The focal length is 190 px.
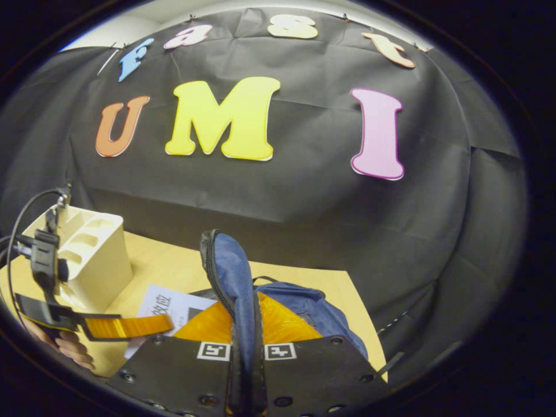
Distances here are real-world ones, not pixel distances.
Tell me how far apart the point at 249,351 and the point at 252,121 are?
548mm

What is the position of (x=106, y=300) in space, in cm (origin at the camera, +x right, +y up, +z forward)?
(-34.5, -21.0, 22.2)

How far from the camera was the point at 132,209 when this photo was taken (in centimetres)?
56.9

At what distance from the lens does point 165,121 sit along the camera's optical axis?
493 millimetres

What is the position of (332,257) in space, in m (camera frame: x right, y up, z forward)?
(0.180, -0.170, 0.577)

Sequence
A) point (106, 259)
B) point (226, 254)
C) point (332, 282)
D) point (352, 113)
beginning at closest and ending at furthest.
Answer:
point (226, 254), point (106, 259), point (352, 113), point (332, 282)

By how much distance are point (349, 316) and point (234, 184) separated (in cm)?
52.0

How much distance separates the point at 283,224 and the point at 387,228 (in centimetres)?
32.0

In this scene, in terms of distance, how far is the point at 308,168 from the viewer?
49.3 centimetres

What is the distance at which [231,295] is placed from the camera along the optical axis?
110 millimetres

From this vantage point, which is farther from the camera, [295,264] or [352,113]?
[295,264]

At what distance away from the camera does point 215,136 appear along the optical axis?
50.0 cm

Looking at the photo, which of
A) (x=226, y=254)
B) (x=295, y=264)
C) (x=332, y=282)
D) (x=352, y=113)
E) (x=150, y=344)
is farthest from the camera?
(x=295, y=264)

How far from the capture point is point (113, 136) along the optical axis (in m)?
0.50

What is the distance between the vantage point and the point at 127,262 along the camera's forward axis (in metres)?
0.34

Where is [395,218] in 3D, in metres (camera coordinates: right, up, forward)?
(0.358, -0.023, 0.496)

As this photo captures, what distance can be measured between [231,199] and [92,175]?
701 millimetres

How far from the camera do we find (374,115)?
0.42 metres

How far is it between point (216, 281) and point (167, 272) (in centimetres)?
43.4

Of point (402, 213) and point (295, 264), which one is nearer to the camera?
point (402, 213)

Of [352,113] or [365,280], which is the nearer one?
[352,113]

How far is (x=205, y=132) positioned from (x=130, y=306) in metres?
0.56

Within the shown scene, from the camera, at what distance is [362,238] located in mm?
536
